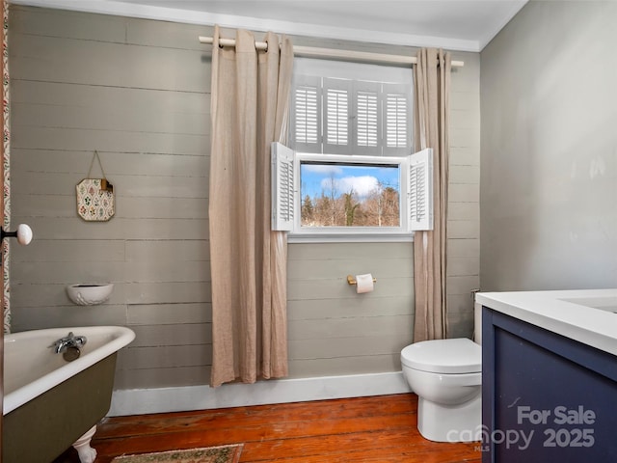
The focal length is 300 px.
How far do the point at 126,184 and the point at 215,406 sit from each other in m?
1.51

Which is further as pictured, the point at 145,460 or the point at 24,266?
the point at 24,266

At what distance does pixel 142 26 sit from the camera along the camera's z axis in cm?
187

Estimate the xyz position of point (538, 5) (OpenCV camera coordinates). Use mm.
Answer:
(1279, -1257, 1670)

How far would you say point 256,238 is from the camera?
192cm

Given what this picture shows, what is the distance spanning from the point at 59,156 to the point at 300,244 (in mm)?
1558

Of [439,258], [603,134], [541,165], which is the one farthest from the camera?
[439,258]

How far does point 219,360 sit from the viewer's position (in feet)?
5.96

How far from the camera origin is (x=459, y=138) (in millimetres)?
2160

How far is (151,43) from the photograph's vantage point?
6.16 feet

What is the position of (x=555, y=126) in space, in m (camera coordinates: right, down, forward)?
(1.28, -0.54, 1.56)

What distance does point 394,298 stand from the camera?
82.8 inches

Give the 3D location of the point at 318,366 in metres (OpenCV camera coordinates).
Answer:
(0.07, 0.91, 2.04)

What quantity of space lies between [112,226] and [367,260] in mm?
1659

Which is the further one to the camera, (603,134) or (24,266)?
(24,266)

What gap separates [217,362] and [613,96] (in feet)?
7.77

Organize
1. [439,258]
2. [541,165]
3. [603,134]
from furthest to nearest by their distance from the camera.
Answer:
[439,258] → [541,165] → [603,134]

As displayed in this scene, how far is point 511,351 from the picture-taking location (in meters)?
0.95

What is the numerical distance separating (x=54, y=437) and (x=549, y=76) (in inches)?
111

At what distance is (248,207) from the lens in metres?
1.82

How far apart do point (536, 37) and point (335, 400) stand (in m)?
2.50

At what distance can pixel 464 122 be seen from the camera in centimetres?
216

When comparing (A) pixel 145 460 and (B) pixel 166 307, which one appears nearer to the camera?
(A) pixel 145 460
